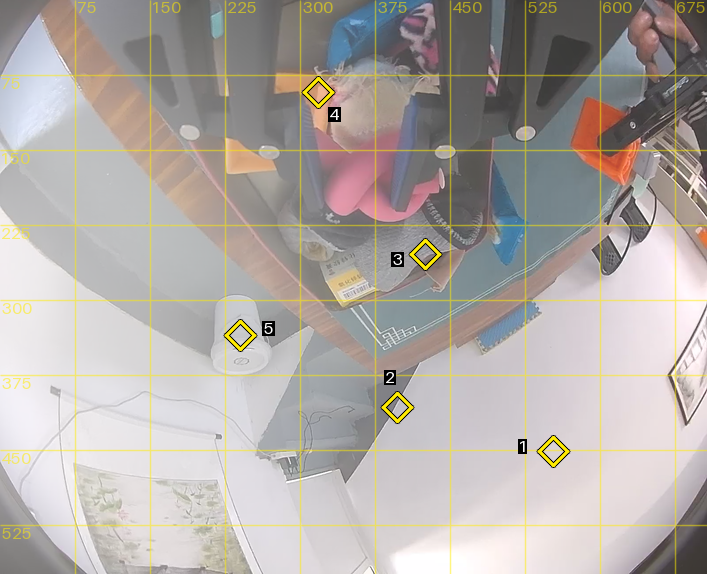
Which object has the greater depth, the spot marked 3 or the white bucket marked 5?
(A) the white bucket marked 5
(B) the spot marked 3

A

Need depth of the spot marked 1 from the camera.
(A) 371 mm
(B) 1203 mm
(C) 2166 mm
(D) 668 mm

B

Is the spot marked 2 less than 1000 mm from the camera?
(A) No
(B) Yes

A

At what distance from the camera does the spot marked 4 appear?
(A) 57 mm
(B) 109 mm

B

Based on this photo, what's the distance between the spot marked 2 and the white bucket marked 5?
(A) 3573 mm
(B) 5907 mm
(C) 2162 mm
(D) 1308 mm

D

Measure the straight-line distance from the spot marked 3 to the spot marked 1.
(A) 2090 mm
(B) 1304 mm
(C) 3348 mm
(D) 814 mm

A

